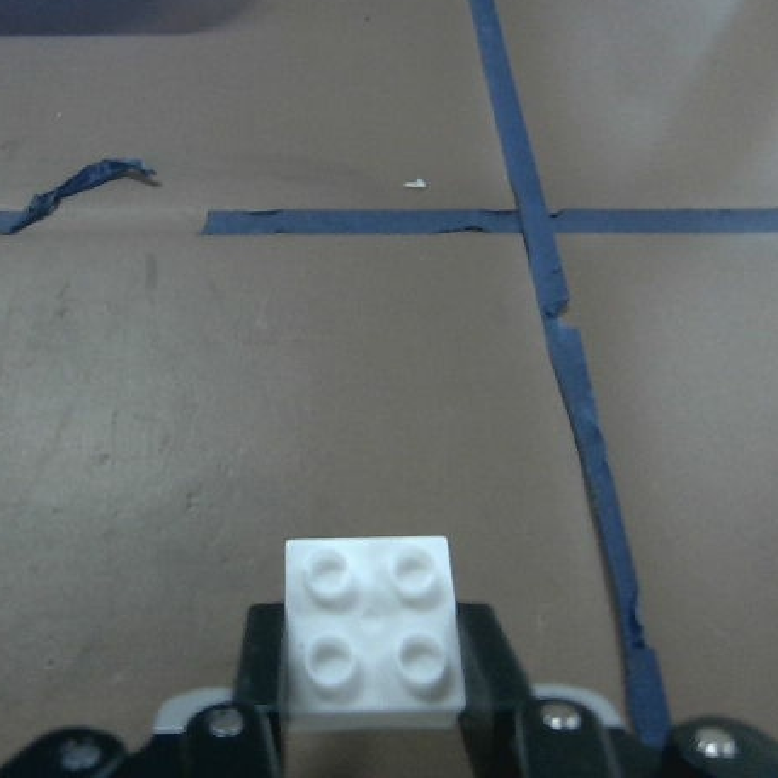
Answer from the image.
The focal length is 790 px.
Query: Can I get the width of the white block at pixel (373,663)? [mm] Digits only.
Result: 31
